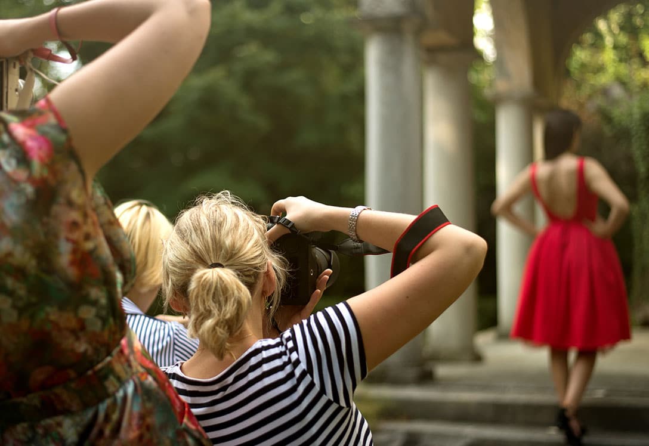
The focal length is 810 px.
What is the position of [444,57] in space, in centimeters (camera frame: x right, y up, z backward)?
(100, 139, -676)

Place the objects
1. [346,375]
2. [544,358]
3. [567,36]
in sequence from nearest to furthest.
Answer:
[346,375]
[544,358]
[567,36]

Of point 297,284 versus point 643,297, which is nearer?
point 297,284

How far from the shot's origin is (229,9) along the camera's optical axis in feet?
46.5

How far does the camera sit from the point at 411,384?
18.0 ft

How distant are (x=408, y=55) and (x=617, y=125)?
820cm

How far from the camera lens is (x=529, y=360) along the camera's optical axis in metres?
7.08

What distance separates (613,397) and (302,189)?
35.6ft

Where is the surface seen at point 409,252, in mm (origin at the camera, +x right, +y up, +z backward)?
(148, -52, -1406)

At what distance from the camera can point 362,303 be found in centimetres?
132

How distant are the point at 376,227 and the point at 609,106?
42.7 ft

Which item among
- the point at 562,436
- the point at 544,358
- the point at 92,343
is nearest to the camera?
the point at 92,343

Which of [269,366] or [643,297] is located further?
[643,297]

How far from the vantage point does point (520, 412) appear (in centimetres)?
495

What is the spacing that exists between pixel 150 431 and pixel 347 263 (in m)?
14.9

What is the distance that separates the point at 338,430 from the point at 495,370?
5.23 meters

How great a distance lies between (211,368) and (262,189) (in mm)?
12826

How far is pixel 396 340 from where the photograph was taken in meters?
1.32

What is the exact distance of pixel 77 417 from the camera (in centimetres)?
103

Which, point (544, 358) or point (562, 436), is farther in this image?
point (544, 358)

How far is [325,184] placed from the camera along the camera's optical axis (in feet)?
51.4

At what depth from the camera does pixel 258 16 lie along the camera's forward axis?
47.1 ft

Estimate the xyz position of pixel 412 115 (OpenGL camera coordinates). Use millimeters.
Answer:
(599, 730, -5492)
